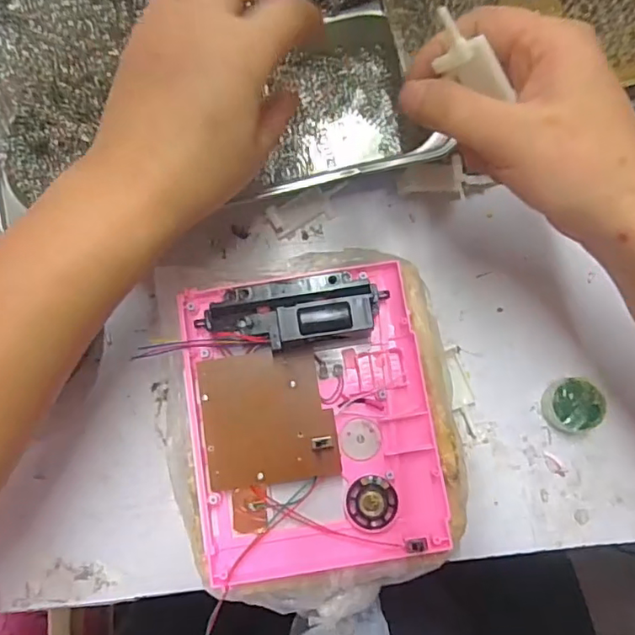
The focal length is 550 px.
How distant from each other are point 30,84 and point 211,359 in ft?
0.611

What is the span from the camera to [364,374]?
0.323m

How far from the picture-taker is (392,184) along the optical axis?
36.9 centimetres

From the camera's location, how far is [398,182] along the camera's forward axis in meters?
0.369

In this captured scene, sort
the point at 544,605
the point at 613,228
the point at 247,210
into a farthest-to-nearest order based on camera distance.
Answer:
the point at 544,605 → the point at 247,210 → the point at 613,228

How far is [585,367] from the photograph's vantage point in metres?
0.356

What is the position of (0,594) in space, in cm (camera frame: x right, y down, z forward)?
(-19.0, 16.6, 33.2)

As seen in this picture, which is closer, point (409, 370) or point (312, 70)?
point (409, 370)

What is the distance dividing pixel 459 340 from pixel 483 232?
75 mm

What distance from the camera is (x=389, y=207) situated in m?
0.369

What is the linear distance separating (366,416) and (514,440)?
0.333 feet

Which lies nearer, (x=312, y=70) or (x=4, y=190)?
(x=4, y=190)

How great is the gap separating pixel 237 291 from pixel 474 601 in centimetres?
38.8

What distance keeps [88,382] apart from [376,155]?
239mm

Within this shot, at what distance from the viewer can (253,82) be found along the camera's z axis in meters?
0.245

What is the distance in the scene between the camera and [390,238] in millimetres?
366

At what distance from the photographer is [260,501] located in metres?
0.310

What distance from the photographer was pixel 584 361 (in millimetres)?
357

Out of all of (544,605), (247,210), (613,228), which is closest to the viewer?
(613,228)

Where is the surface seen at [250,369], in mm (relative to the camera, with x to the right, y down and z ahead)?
(-38, 30, 318)

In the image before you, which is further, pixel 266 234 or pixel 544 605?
pixel 544 605

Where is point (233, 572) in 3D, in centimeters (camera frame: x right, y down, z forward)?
(-4.5, 13.8, 30.0)

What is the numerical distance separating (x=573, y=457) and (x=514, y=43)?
0.243 metres
